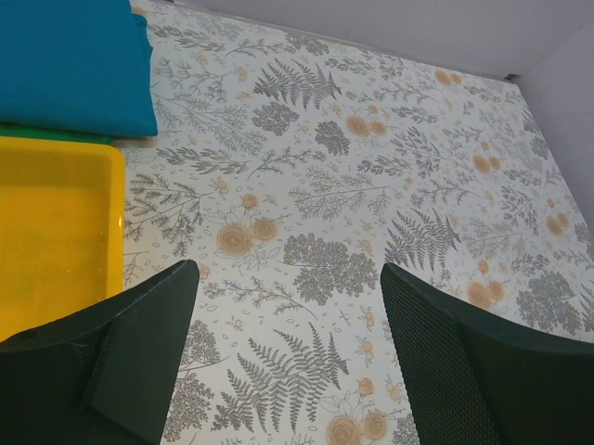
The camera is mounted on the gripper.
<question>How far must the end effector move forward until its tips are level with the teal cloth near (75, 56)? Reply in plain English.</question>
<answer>In the pointing direction, the distance still to close between the jaws and the teal cloth near (75, 56) is 295 millimeters.</answer>
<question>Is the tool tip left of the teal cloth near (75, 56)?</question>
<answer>No</answer>
